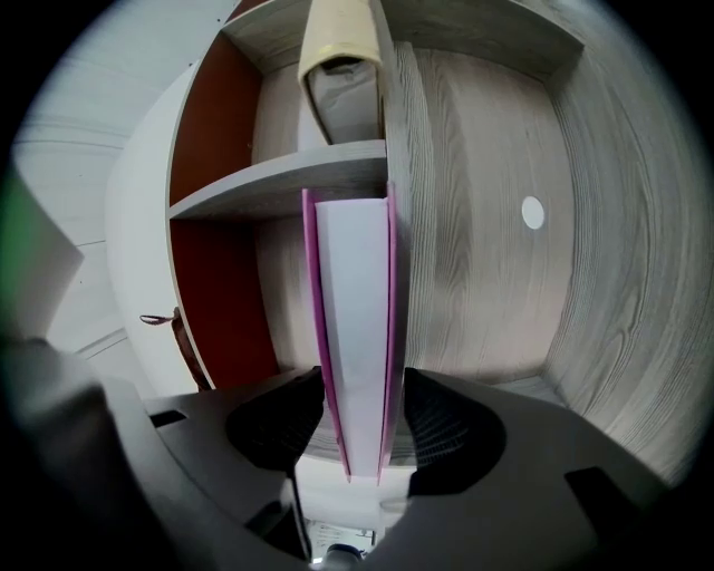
Operator: How far is it from the spot at (x=256, y=151) over to the spot at (x=488, y=186) in cm?
Robot: 37.8
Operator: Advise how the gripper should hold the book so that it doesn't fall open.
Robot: Squeeze both covers together firmly.
Operator: Tell me the distance between the spot at (x=469, y=265) and the book near (x=355, y=325). In cm, please.
Robot: 24.8
Operator: What depth would a depth sensor at the camera report for the book near (x=355, y=325) in cm?
Robot: 7.5
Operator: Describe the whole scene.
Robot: A gripper with dark pads is holding a book with pink-purple covers, its white page edges facing the camera. Behind it is a grey wood-grain shelf unit with several compartments, some with reddish-brown side panels. A pale cream object sits in an upper compartment, and a white round spot is visible on the panel at the right.
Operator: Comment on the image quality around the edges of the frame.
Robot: The edges are dark and distorted, as with a wide fisheye lens, and the nearby gripper parts look blurry.
Operator: How far off is the spot at (x=469, y=265) from whoever took this picture in cm?
Robot: 24.2
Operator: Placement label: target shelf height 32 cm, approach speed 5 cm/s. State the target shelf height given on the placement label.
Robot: 32 cm
